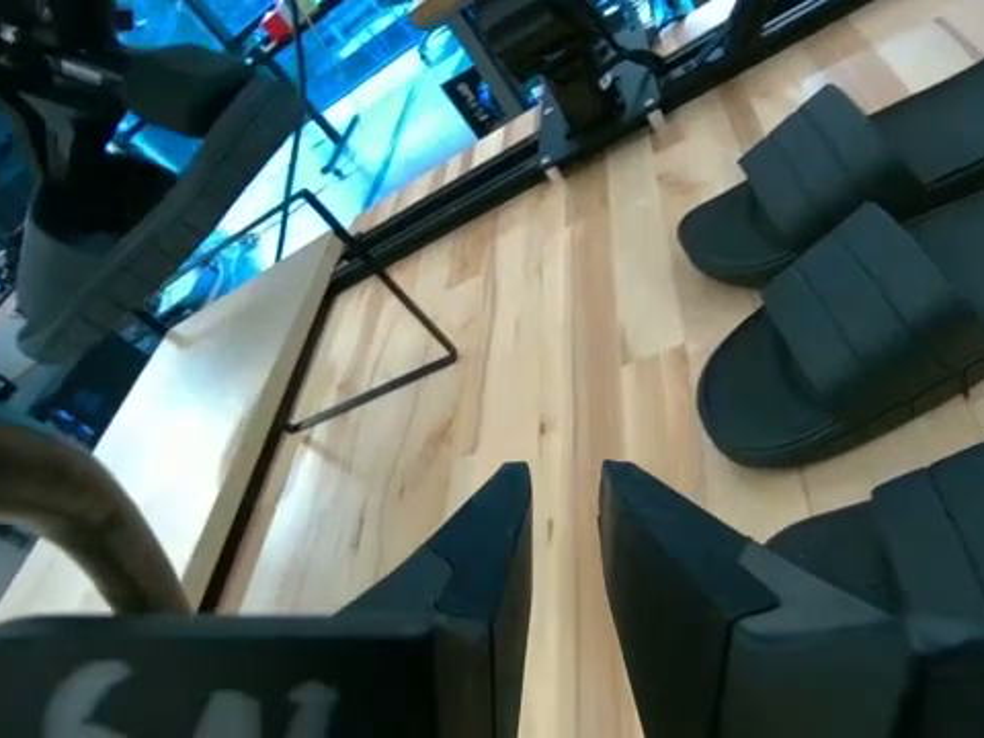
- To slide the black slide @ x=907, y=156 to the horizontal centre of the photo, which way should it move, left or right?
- left
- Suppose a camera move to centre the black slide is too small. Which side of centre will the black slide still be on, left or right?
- right
